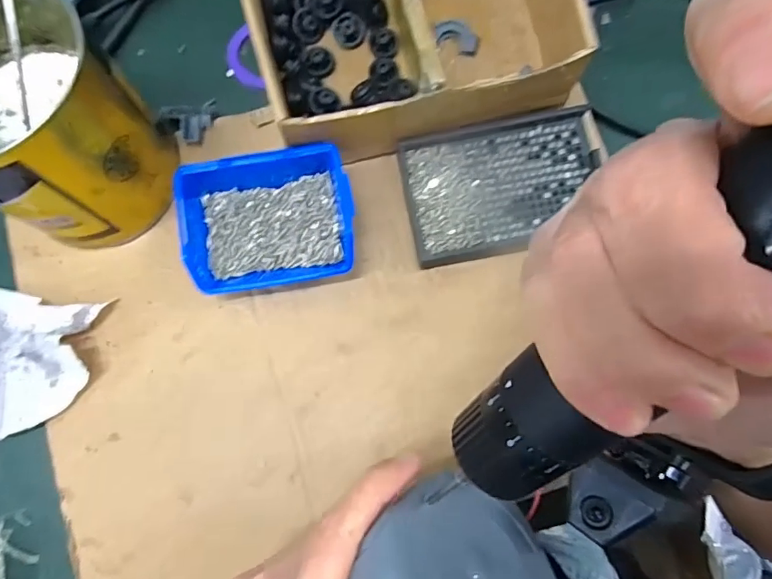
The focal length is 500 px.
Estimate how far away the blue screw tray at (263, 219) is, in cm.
33.8
